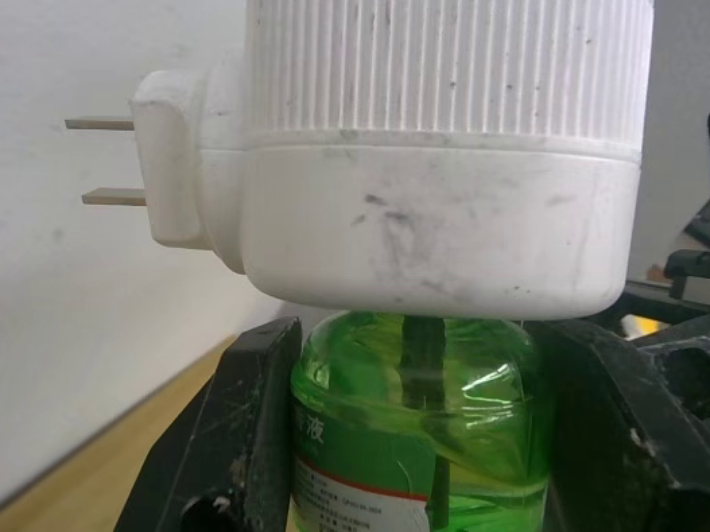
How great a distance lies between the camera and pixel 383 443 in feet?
0.223

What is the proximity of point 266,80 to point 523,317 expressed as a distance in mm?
41

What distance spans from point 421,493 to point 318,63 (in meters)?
0.055

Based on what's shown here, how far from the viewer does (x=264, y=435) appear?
6.7 centimetres

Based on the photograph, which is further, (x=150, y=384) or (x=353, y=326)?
(x=150, y=384)

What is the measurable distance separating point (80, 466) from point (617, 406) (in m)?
0.343

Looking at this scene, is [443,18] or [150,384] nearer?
[443,18]

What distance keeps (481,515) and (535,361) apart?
0.077 ft

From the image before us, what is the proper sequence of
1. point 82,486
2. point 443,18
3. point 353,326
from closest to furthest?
point 443,18
point 353,326
point 82,486

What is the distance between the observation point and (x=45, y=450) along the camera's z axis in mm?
277

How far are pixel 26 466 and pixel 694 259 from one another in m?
0.308

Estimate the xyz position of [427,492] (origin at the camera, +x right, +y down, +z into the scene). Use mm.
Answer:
(10, 30, 69)

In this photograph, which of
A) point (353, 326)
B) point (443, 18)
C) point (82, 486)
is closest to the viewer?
point (443, 18)

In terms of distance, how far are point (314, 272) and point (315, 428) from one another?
0.025m

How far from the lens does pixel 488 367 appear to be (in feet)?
0.241

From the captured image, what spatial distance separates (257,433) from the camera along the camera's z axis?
2.51 inches

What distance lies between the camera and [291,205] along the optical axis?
6.2 cm

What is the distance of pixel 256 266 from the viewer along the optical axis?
65mm

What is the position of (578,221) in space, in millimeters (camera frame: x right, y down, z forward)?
(25, -5, 59)

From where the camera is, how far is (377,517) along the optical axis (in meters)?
0.070

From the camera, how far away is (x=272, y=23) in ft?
0.205

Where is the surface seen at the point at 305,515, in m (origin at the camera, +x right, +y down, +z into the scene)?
(-0.007, 0.037, 0.077)
